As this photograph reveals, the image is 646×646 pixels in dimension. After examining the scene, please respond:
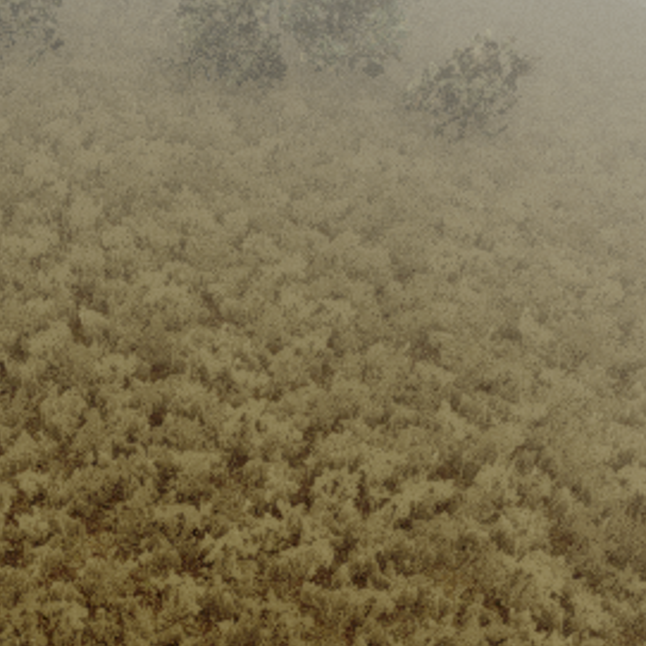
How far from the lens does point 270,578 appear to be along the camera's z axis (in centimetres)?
696

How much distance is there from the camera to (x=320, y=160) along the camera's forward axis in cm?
1662

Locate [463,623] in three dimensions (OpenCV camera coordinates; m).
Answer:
(1.36, 3.01, 7.68)

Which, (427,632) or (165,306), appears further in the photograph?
(165,306)

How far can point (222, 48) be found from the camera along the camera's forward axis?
19722 mm

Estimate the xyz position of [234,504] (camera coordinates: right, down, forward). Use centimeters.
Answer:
(-101, 203, 834)

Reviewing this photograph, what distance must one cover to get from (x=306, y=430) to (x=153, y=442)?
1.99m

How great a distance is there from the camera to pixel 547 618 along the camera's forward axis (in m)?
7.87

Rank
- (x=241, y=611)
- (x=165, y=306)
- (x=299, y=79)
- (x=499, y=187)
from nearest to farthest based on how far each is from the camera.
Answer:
(x=241, y=611) < (x=165, y=306) < (x=499, y=187) < (x=299, y=79)

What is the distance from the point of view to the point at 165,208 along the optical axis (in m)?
13.7

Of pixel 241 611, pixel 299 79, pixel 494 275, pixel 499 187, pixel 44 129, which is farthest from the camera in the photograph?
pixel 299 79

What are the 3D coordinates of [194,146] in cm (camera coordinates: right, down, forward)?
(-254, -337, 1470)

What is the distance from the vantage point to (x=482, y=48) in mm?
18006

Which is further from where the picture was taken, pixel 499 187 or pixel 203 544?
pixel 499 187

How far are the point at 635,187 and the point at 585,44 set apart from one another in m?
13.3

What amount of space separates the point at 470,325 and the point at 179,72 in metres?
10.9

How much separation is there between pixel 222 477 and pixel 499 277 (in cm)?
684

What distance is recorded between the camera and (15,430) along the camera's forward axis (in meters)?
8.24

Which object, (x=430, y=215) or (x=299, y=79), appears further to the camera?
(x=299, y=79)

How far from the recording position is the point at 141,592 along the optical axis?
7.13 meters

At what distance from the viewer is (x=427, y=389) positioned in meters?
10.3

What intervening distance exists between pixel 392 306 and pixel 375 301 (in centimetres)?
27

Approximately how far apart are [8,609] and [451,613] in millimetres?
4194
